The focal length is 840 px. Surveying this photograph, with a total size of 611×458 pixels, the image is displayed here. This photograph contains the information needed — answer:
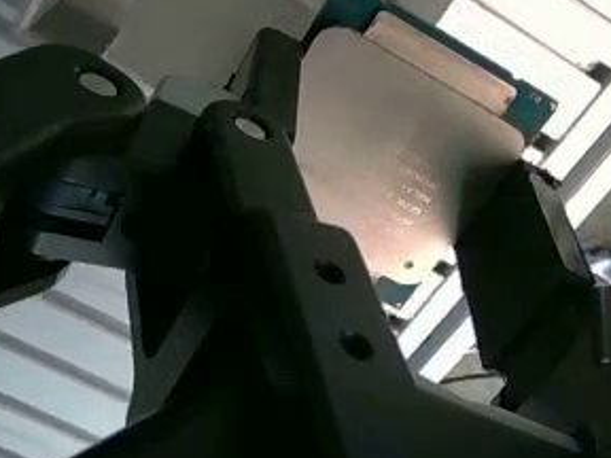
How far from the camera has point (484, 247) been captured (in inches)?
5.78

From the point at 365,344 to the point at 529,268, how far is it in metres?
0.06

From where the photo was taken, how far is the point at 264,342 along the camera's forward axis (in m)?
0.08

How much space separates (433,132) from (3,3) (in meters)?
0.27

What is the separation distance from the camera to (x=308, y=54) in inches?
5.36

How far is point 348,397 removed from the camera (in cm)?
7.2

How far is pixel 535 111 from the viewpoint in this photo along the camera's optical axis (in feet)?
0.47

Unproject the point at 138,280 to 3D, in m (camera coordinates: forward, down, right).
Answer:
(0.109, 0.007, -0.021)

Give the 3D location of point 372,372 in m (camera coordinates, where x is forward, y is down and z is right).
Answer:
(0.077, 0.013, 0.006)

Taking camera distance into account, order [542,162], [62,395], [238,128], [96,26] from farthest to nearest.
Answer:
[62,395], [542,162], [96,26], [238,128]

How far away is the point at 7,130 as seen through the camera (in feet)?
0.30

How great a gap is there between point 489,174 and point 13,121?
0.09m

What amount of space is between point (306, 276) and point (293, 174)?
24 mm

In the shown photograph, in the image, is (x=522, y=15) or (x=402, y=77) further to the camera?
(x=522, y=15)

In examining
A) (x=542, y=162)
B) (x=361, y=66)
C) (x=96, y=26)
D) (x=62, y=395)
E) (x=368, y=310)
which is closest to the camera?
(x=368, y=310)

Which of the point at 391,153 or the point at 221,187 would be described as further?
the point at 391,153

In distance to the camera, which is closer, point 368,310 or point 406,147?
point 368,310

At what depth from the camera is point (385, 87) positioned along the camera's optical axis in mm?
139

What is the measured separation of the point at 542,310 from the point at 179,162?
59 millimetres

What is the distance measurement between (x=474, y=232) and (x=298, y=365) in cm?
8.4

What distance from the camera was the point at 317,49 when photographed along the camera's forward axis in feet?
0.45

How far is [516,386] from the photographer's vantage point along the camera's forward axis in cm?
12.1

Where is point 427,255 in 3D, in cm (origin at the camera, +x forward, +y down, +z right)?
(15.6, 0.5, 2.3)
